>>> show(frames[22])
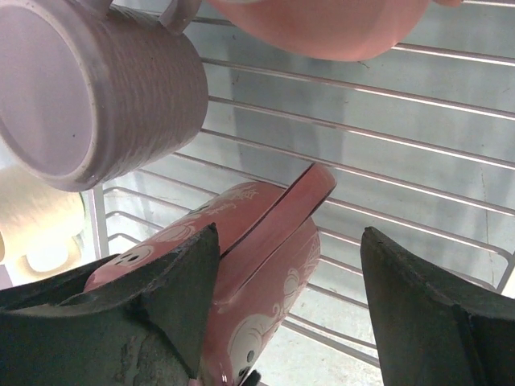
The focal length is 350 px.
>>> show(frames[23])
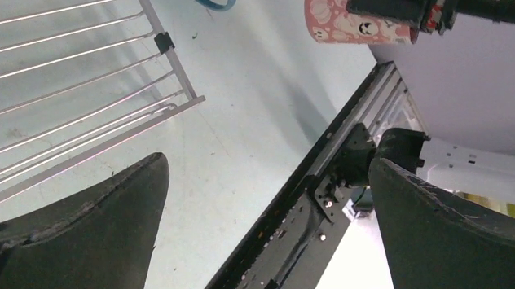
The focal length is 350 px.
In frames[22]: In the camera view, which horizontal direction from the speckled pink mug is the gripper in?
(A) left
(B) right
(B) right

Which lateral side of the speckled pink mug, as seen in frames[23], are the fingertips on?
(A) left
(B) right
(A) left

